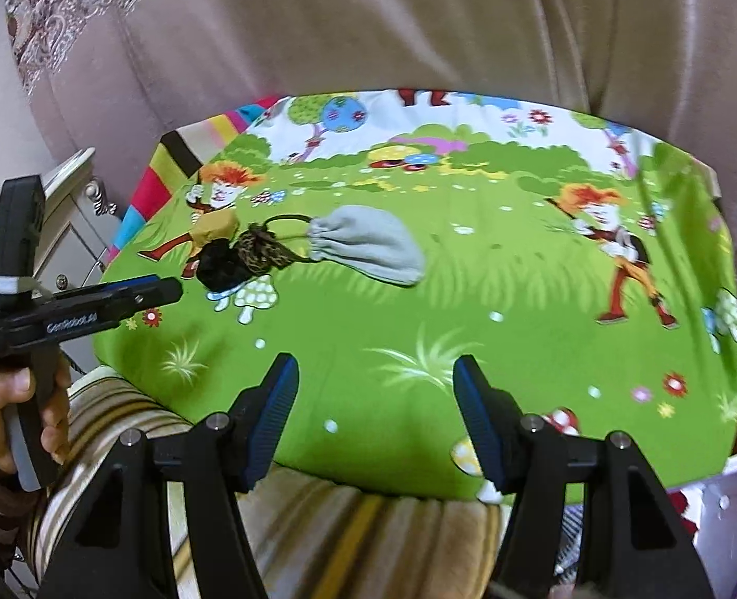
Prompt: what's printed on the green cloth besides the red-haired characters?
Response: grass, flowers and mushrooms

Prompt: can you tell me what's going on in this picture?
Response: a black gripper is held open in front of a green cartoon-print cloth with a small grey fabric item and some dark bunched fabric on it, while a hand holds another black device at the left.

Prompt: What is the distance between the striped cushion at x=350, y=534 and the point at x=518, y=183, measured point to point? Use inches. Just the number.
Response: 18.1

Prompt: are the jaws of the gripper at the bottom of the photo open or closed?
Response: they're open, with a wide gap between them.

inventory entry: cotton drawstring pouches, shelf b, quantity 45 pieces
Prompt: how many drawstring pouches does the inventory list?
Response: it lists 45 pieces.

